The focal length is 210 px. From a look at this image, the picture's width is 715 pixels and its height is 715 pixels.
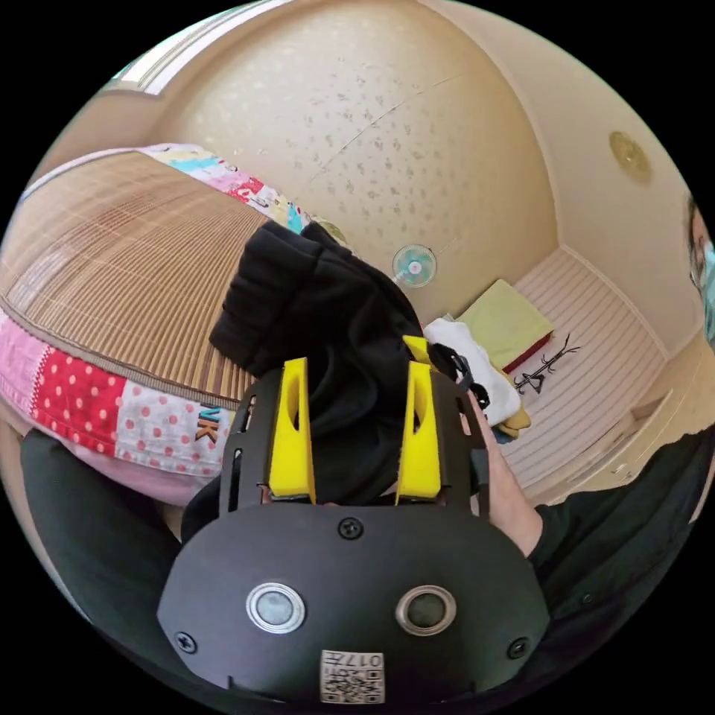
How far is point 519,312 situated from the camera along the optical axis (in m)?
2.04

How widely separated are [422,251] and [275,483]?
1.86 meters

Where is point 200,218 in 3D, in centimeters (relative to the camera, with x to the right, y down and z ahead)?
(-42.5, -38.6, 37.4)

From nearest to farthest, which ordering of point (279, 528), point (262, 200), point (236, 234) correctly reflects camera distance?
point (279, 528)
point (236, 234)
point (262, 200)

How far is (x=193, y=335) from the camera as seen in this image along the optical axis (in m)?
0.22

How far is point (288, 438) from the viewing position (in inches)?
2.97

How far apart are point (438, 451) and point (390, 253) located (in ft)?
6.71

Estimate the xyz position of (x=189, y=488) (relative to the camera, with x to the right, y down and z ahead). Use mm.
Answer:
(-191, 138, 161)

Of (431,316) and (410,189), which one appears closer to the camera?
(410,189)

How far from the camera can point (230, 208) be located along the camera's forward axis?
52.8 centimetres

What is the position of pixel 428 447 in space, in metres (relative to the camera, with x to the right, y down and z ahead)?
(0.026, 0.031, 0.074)

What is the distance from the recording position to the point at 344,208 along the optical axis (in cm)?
140.8

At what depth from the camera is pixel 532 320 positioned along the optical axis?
1928 mm

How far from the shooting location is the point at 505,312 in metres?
2.16

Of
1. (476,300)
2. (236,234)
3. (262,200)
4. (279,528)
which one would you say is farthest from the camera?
(476,300)

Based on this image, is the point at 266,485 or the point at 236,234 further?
the point at 236,234

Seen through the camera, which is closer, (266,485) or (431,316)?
(266,485)

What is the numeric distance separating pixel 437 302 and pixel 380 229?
1154 millimetres

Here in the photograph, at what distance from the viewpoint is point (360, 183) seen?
4.197ft

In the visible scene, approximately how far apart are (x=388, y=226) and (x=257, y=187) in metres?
1.12

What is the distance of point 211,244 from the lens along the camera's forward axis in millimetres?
353

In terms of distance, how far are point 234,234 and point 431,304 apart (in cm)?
228.8

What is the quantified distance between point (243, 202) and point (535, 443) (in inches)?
125.72
